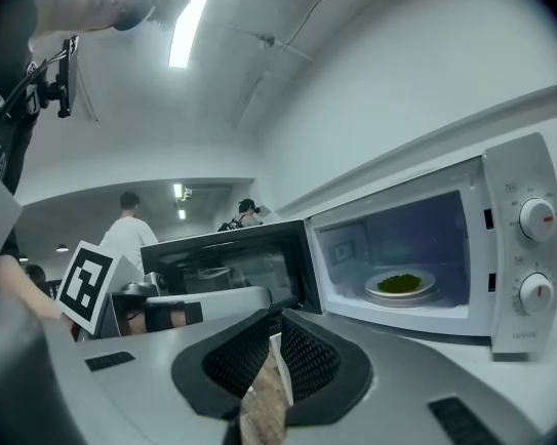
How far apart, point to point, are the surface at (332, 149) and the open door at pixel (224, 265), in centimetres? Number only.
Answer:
167.4
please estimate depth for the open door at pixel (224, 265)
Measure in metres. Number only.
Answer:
0.282
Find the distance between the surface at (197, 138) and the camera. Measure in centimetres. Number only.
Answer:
218.8
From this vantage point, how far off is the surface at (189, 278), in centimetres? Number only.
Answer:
24.9
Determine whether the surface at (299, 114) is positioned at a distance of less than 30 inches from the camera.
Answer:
no
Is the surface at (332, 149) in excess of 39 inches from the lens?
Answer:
yes
